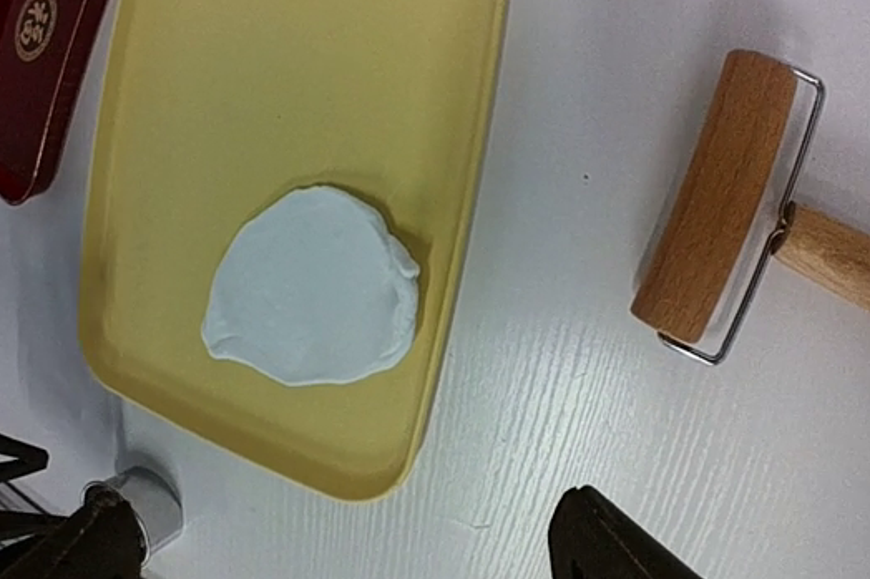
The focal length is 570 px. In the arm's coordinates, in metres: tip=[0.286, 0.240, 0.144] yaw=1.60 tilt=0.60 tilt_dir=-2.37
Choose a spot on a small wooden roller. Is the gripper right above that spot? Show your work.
Small wooden roller: pixel (729, 171)
Spot straight below the gripper: (507, 349)
Gap right in the image ~ 0.083 m
Gap up in the image ~ 0.070 m
Image right, in the arm's axes = (cos(yaw), sin(yaw)) = (cos(1.60), sin(1.60)) = (-0.029, 1.000)
Image up, in the arm's axes = (-sin(yaw), cos(yaw)) = (-1.000, -0.029)
Move = gap right * image right + gap up * image up = 0.083 * (-0.029, 1.000) + 0.070 * (-1.000, -0.029) = (-0.072, 0.081) m
Goal = tip + move = (0.286, 0.240) + (-0.072, 0.081) = (0.214, 0.321) m
Distance to move = sqrt((-0.072)**2 + 0.081**2) = 0.108 m
Lined up (within 0.02 m)? 0.108 >= 0.02, so no
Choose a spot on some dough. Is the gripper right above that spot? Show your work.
Dough: pixel (312, 304)
Spot straight below the gripper: (507, 349)
Gap right in the image ~ -0.088 m
Gap up in the image ~ 0.016 m
Image right, in the arm's axes = (cos(yaw), sin(yaw)) = (cos(1.60), sin(1.60)) = (-0.029, 1.000)
Image up, in the arm's axes = (-sin(yaw), cos(yaw)) = (-1.000, -0.029)
Move = gap right * image right + gap up * image up = -0.088 * (-0.029, 1.000) + 0.016 * (-1.000, -0.029) = (-0.013, -0.088) m
Goal = tip + move = (0.286, 0.240) + (-0.013, -0.088) = (0.273, 0.152) m
Distance to move = sqrt((-0.013)**2 + (-0.088)**2) = 0.089 m
Lined up (within 0.02 m)? 0.089 >= 0.02, so no
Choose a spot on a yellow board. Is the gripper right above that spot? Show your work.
Yellow board: pixel (307, 27)
Spot straight below the gripper: (507, 349)
Gap right in the image ~ -0.091 m
Gap up in the image ~ 0.146 m
Image right, in the arm's axes = (cos(yaw), sin(yaw)) = (cos(1.60), sin(1.60)) = (-0.029, 1.000)
Image up, in the arm's axes = (-sin(yaw), cos(yaw)) = (-1.000, -0.029)
Move = gap right * image right + gap up * image up = -0.091 * (-0.029, 1.000) + 0.146 * (-1.000, -0.029) = (-0.143, -0.095) m
Goal = tip + move = (0.286, 0.240) + (-0.143, -0.095) = (0.143, 0.145) m
Distance to move = sqrt((-0.143)**2 + (-0.095)**2) = 0.172 m
Lined up (within 0.02 m)? 0.172 >= 0.02, so no
